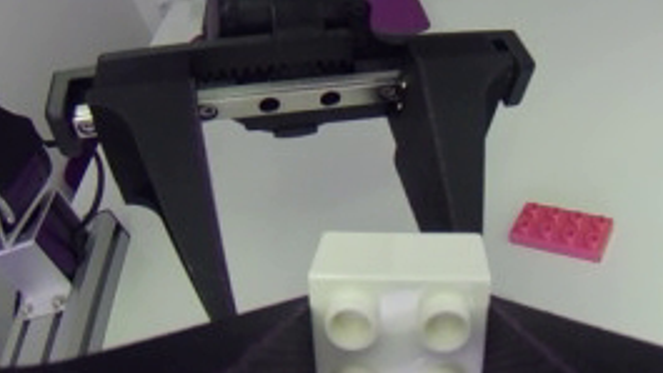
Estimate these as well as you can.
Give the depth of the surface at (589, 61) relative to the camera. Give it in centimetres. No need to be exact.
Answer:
48 cm
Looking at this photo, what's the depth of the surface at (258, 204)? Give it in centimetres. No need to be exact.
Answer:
49 cm
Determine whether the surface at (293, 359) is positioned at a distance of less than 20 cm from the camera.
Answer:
yes
